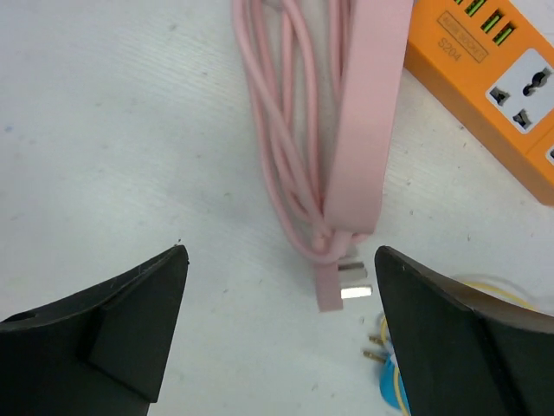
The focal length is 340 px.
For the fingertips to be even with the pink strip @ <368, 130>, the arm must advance 0.065 metres.
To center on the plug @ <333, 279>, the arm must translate right.
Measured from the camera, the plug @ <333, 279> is 0.212 metres away.
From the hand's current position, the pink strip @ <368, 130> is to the right.
